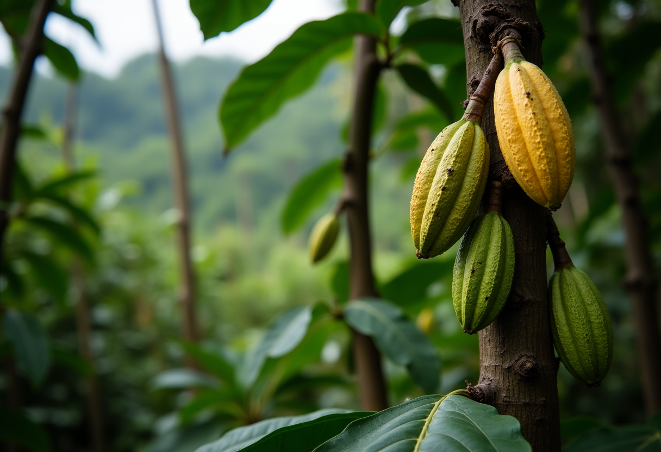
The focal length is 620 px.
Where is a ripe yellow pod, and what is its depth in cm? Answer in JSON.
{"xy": [533, 129], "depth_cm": 63.2}
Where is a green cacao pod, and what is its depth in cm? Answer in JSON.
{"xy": [449, 188], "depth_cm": 65.3}
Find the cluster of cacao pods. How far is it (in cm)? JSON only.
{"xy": [490, 232], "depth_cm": 65.6}
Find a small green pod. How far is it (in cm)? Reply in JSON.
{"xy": [482, 272], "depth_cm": 65.5}
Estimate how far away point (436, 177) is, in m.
0.665
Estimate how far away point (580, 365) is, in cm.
67.1
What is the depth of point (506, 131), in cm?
64.4
